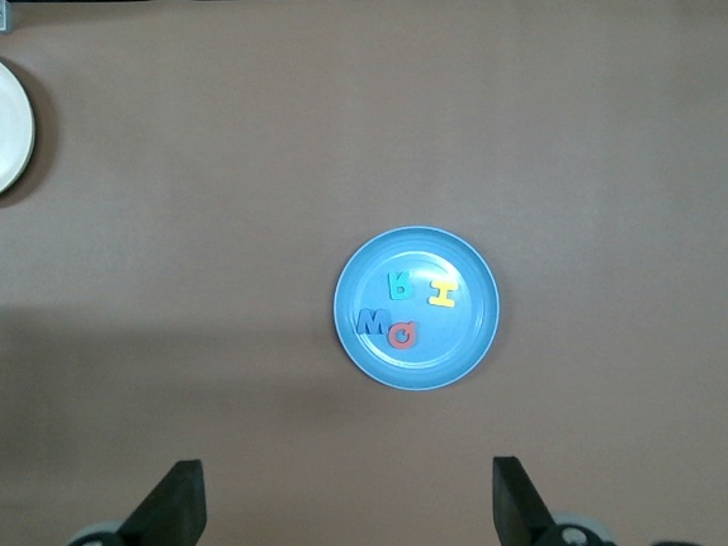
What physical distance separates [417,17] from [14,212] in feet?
1.89

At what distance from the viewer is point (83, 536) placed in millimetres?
106

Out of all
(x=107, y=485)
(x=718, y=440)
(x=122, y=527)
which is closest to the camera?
(x=122, y=527)

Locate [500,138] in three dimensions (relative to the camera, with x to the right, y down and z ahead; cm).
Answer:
(16.9, -16.6, 60.3)

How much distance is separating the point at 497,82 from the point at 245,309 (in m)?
0.42

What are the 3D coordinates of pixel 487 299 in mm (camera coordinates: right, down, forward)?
(150, 32, 587)

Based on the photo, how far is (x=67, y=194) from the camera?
64.9 cm

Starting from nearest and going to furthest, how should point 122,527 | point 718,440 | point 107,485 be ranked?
point 122,527
point 718,440
point 107,485

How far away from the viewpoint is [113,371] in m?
0.64

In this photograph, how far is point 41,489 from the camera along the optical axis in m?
0.65

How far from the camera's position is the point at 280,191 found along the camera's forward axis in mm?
625

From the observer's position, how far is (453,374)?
0.58m

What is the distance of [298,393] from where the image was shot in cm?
62.1

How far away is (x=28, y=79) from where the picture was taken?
0.66 m

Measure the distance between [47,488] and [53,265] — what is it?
294mm

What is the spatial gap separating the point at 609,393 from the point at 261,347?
43.7 centimetres

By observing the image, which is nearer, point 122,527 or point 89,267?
point 122,527

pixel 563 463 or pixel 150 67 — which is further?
pixel 150 67

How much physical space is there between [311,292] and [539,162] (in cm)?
32.5

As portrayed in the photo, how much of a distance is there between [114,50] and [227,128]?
18.1 cm

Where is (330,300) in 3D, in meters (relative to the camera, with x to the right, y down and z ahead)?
(-0.042, 0.035, 0.618)

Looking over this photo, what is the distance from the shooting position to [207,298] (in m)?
0.63

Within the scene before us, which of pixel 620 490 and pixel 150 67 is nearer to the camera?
pixel 620 490
